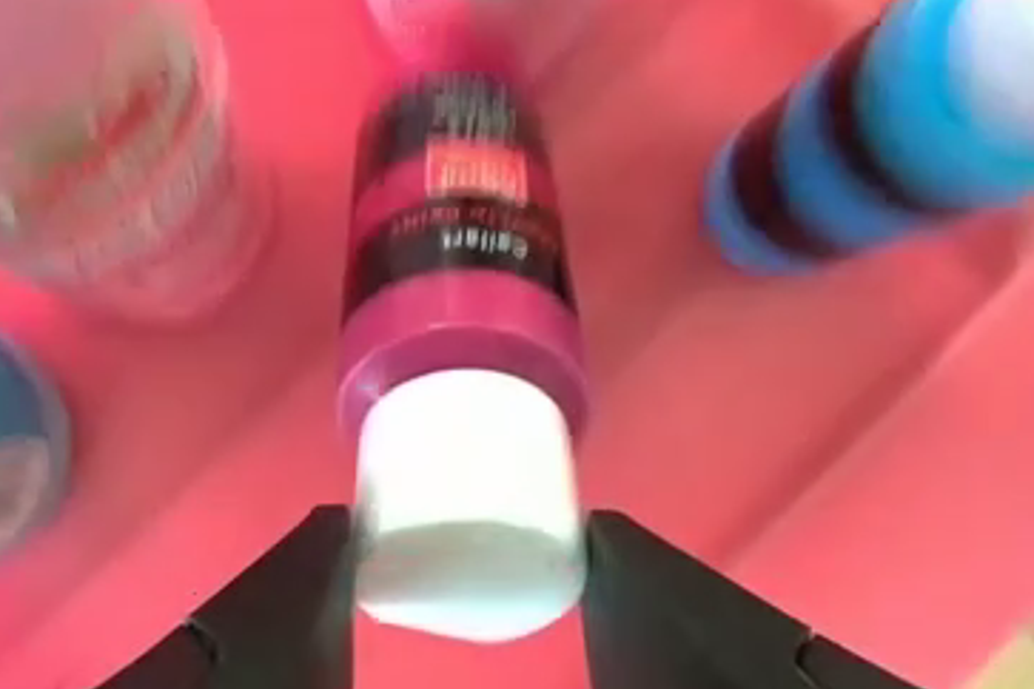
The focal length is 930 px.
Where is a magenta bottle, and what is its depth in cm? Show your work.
Pixel: (465, 385)
Endpoints: (343, 355), (579, 355)
Span in the image = 579 − 343 = 236 px
Actual span ≈ 3.0 cm
Distance from the camera = focal length × actual span ÷ span in the image = 930 × 3.0 ÷ 236 = 11.8 cm
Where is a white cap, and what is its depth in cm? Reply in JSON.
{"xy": [471, 511], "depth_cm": 9.7}
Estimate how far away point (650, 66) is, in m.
0.191
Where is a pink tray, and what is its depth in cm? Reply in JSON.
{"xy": [895, 425], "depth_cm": 19.0}
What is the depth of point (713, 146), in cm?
19.1
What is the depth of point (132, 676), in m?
0.068
